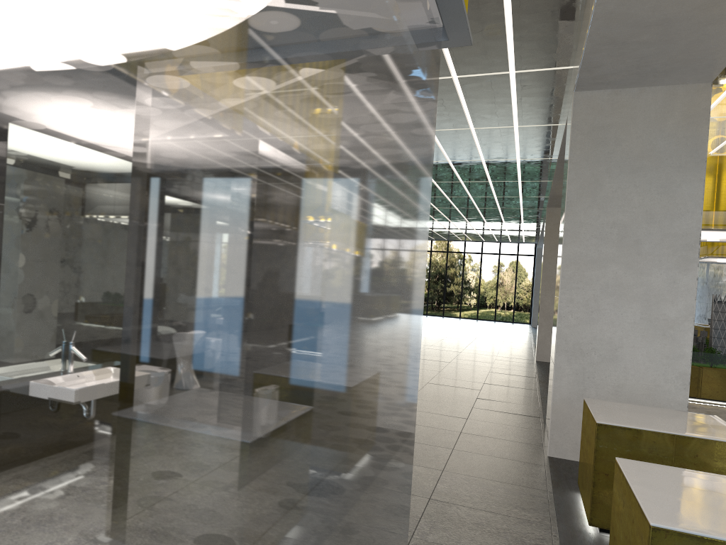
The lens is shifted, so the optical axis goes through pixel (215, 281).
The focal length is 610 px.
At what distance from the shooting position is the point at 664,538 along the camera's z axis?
11.1 feet

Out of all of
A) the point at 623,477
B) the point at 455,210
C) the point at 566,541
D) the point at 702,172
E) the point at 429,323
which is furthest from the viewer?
the point at 429,323

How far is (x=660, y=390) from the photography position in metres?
8.33

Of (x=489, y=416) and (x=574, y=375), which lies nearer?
(x=574, y=375)

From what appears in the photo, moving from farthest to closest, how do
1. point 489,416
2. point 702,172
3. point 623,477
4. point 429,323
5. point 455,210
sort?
point 429,323 > point 455,210 > point 489,416 > point 702,172 > point 623,477

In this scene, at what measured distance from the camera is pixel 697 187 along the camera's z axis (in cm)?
817

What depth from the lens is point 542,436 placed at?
33.2ft

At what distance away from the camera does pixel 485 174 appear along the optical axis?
18641mm

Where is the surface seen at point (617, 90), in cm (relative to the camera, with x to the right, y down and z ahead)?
(571, -272, 860)

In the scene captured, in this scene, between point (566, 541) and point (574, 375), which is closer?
point (566, 541)

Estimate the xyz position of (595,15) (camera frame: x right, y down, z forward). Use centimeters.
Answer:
(403, -281, 640)

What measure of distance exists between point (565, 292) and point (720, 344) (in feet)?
37.7

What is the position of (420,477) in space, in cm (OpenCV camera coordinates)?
(255, 245, 757)

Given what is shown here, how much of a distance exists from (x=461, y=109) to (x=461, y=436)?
6.35 meters

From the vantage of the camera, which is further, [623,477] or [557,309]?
[557,309]

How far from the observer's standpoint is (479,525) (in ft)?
20.2

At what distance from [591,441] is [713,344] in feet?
45.7

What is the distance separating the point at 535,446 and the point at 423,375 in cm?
668

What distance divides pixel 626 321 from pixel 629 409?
7.18ft

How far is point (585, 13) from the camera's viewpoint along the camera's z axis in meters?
7.37

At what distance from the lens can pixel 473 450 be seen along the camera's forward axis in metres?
8.95

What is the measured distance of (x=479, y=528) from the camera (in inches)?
240

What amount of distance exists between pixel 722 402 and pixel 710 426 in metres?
11.3
